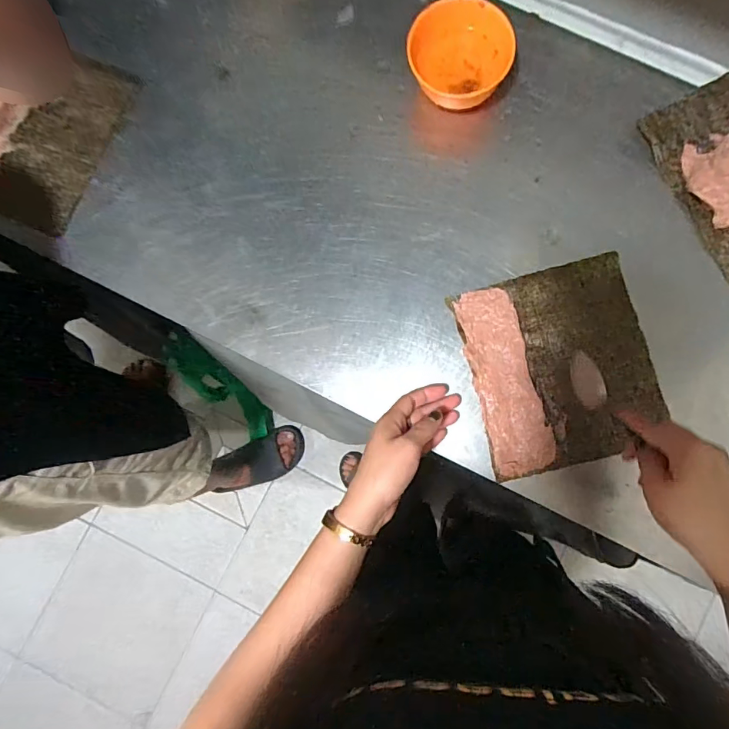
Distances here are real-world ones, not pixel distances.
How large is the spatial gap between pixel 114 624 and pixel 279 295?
1.252 meters

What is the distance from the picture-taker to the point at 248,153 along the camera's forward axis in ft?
1.823

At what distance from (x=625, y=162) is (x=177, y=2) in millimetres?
538

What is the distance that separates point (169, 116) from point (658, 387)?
0.604 metres

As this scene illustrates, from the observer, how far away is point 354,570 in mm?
355

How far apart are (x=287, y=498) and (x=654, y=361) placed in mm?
1048

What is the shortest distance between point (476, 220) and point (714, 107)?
0.283 metres

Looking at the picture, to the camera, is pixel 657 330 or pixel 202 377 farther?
pixel 202 377

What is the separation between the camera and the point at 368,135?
1.801ft

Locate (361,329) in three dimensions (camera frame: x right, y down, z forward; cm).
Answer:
(-0.1, -3.3, 49.9)

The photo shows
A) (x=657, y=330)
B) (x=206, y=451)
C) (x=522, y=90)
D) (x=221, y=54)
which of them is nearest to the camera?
(x=657, y=330)

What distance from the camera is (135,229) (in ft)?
1.746

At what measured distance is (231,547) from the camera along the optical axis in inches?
49.08

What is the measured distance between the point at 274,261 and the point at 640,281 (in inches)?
15.27

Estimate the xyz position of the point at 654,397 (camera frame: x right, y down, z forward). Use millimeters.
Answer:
(295, 35, 447)

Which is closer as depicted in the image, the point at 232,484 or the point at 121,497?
the point at 121,497

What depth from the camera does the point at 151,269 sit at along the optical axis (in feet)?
1.702

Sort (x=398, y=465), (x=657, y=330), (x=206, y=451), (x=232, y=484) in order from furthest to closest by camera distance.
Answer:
(x=232, y=484) → (x=206, y=451) → (x=657, y=330) → (x=398, y=465)

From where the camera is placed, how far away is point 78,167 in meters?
0.568

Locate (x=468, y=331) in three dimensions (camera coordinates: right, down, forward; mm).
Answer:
(108, -31, 474)

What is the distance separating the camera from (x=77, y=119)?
57.3cm

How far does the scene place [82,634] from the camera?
1.259 metres

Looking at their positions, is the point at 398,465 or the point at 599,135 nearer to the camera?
the point at 398,465
